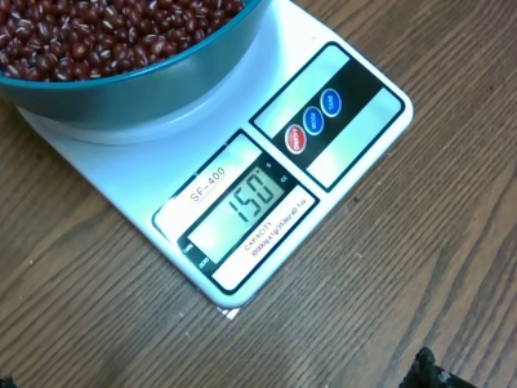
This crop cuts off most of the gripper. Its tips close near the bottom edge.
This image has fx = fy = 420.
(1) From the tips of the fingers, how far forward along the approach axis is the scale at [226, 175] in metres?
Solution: ~0.135 m
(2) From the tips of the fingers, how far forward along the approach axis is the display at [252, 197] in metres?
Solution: ~0.129 m
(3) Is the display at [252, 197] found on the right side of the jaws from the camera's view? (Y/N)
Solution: Y
